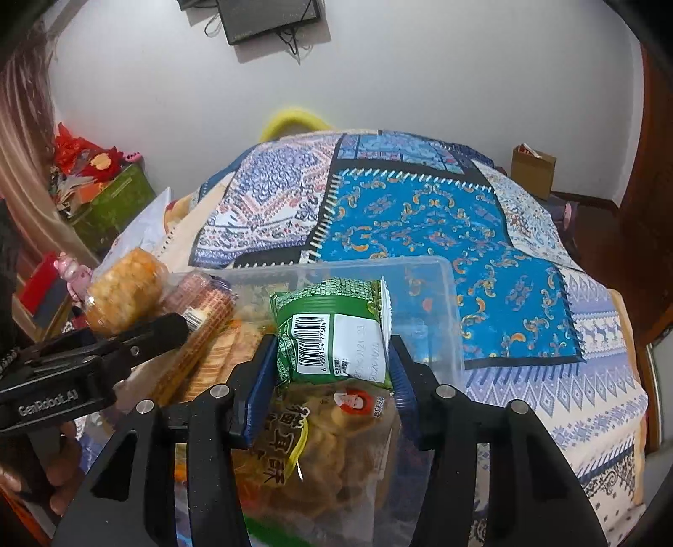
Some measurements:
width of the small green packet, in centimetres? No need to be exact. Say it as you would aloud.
Five centimetres

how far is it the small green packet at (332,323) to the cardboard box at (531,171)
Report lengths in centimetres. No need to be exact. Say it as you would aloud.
One hundred fourteen centimetres

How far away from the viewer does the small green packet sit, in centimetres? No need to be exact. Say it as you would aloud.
Ten centimetres

